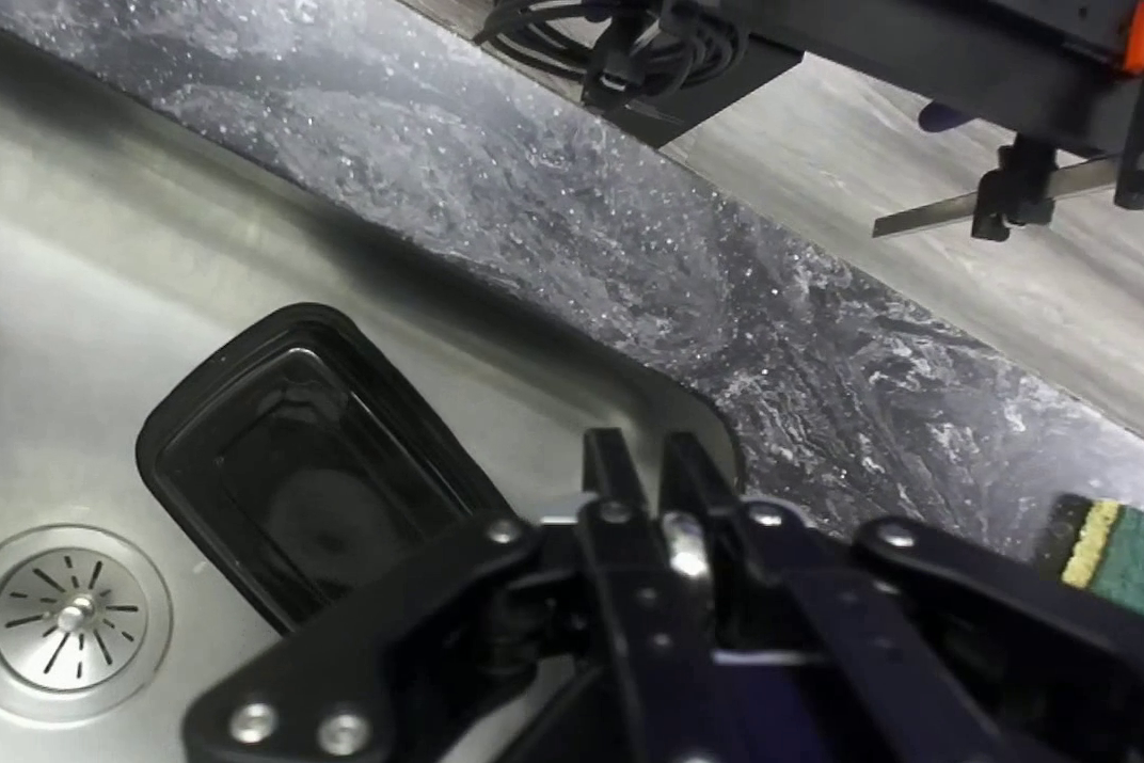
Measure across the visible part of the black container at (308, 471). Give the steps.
Physical span: about 15.2 cm
Edge pixels: (208, 556), (413, 388)
Span in the image = sqrt((413 - 208)^2 + (556 - 388)^2) = 265 px
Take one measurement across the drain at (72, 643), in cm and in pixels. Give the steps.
Physical span: about 11.8 cm
Edge pixels: (23, 534), (102, 710)
Span in the image = sqrt((102 - 23)^2 + (710 - 534)^2) = 193 px
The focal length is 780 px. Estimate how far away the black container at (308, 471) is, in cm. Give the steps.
Distance = focal length * physical span / span in the image = 780 * 15.2 / 265 = 44.7 cm
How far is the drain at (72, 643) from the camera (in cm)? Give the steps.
Distance = focal length * physical span / span in the image = 780 * 11.8 / 193 = 47.7 cm
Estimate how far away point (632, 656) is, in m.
0.09
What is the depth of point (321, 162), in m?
0.32
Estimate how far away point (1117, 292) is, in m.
1.42
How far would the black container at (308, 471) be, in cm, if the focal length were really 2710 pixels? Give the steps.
Distance = focal length * physical span / span in the image = 2710 * 15.2 / 265 = 155.4 cm
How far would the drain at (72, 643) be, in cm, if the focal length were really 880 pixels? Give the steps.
Distance = focal length * physical span / span in the image = 880 * 11.8 / 193 = 53.8 cm
